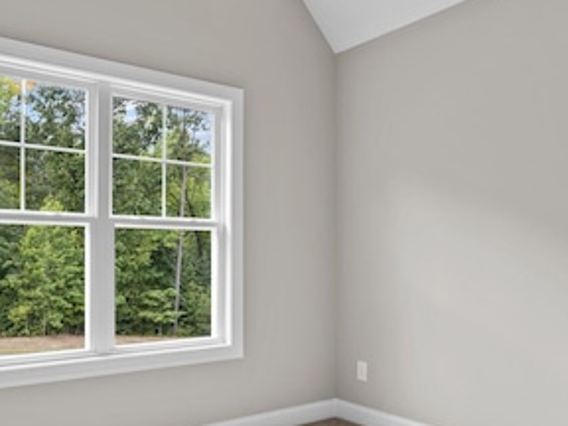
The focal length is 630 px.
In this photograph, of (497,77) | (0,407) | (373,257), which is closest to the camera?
(0,407)

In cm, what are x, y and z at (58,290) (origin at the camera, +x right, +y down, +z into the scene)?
(-120, 42, 329)

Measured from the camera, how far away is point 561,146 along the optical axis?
315 cm

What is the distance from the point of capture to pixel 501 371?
3350mm

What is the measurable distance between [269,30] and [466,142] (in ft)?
4.75

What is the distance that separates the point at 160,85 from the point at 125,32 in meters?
0.33

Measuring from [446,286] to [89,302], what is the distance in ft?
6.60

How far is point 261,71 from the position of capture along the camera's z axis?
13.3 feet

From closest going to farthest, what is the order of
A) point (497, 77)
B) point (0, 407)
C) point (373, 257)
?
point (0, 407)
point (497, 77)
point (373, 257)

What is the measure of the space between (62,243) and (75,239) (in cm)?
8

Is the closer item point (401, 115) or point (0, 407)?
point (0, 407)

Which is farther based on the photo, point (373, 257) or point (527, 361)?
point (373, 257)

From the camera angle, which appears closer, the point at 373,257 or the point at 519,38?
the point at 519,38

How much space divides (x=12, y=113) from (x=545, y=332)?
2885 millimetres

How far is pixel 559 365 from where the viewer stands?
3.11 metres

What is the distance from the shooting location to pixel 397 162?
3986 mm

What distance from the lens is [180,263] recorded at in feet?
12.5

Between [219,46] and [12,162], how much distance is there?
1.41 metres

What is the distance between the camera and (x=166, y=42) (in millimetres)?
3619

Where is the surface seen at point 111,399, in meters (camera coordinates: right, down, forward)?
(-0.93, 1.00, 3.30)

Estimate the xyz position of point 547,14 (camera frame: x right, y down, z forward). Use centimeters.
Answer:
(130, -98, 324)

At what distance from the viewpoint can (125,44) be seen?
346 centimetres

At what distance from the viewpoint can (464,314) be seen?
3557 mm
